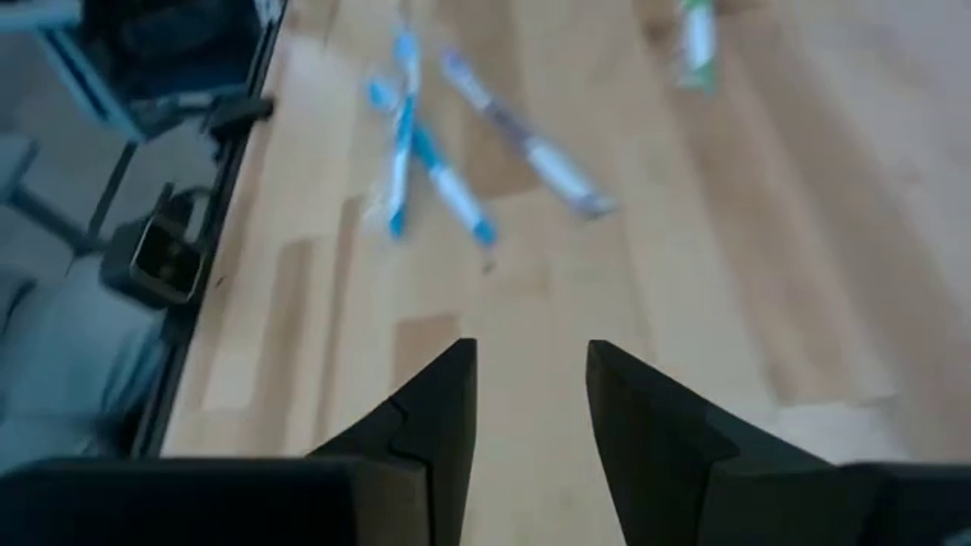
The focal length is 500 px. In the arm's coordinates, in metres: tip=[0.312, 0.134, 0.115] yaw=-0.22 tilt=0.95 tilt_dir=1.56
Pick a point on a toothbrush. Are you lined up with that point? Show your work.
Toothbrush: pixel (568, 181)
Going straight down, the gripper lands at: (592, 469)
Offset right in the picture ~ 0.005 m, ignoring height (the point only appears left of the landing spot because of the viewpoint)
Offset up in the picture ~ 0.158 m
Picture right, in the arm's axes = (cos(yaw), sin(yaw)) = (cos(-0.22), sin(-0.22)) = (0.976, -0.218)
Picture up, in the arm's axes = (-sin(yaw), cos(yaw)) = (0.218, 0.976)
Move = offset right * picture right + offset up * picture up = 0.005 * (0.976, -0.218) + 0.158 * (0.218, 0.976) = (0.039, 0.153) m
Goal = tip + move = (0.312, 0.134) + (0.039, 0.153) = (0.351, 0.287) m
Distance to move = sqrt(0.039**2 + 0.153**2) = 0.158 m
Lined up (within 0.02 m)? 0.158 >= 0.02, so no
